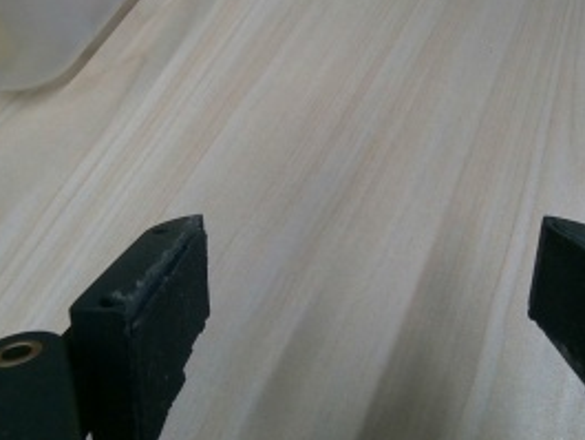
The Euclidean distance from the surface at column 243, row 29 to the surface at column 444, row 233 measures 11.6 cm.
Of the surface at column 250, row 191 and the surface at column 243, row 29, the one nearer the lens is the surface at column 250, row 191.
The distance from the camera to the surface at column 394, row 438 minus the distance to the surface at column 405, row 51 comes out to -6.1 cm.
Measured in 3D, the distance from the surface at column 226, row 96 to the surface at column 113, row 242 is 6.6 cm.
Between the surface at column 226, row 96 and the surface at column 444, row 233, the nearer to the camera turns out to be the surface at column 444, row 233.
